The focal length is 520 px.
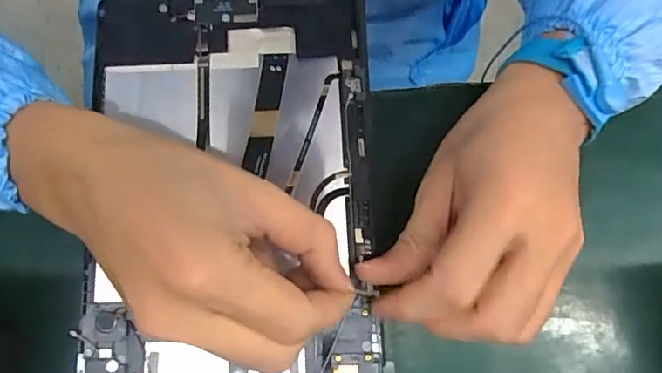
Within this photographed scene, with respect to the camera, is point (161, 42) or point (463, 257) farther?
point (161, 42)

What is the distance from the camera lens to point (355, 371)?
0.837ft

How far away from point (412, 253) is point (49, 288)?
226mm

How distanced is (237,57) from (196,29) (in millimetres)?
29

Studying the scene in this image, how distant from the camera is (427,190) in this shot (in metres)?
0.253

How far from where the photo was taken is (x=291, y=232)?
0.224 m

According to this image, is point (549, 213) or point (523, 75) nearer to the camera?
point (549, 213)

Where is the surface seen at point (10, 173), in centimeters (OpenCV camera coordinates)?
(-14.5, -0.6, 22.4)

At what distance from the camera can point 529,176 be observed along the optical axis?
0.742 feet

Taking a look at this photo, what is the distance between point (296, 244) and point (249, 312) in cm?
4.7

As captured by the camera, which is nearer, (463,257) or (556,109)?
(463,257)

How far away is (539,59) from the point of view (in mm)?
273

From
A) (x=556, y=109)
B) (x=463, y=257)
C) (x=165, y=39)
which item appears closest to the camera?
(x=463, y=257)

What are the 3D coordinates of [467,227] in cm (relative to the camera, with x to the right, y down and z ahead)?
(5.5, 1.7, 21.8)

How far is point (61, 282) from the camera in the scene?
31.3cm

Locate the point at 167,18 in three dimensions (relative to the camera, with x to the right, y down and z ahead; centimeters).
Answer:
(-9.4, -9.6, 29.1)

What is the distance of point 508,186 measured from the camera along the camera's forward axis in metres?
0.220

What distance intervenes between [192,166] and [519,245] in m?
0.139

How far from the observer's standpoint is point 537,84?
26.5 centimetres

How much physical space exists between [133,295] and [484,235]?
0.139 m

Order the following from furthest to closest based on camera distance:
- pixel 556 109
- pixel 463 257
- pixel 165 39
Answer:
pixel 165 39 > pixel 556 109 > pixel 463 257

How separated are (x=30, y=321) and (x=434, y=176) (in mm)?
251

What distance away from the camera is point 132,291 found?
189mm
